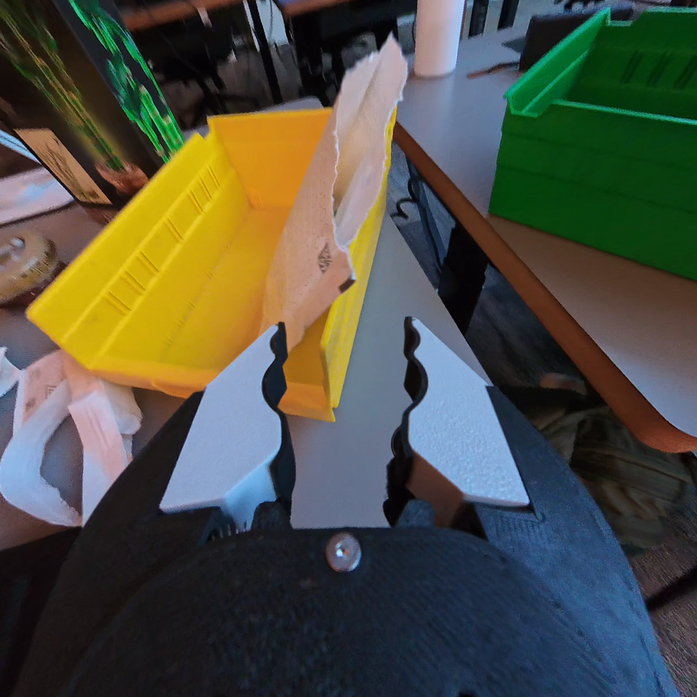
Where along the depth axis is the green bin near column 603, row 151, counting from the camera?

Approximately 210 millimetres.

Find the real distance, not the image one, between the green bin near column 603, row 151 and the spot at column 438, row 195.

Approximately 196 millimetres.

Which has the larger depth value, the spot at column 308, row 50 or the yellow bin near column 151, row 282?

The spot at column 308, row 50.

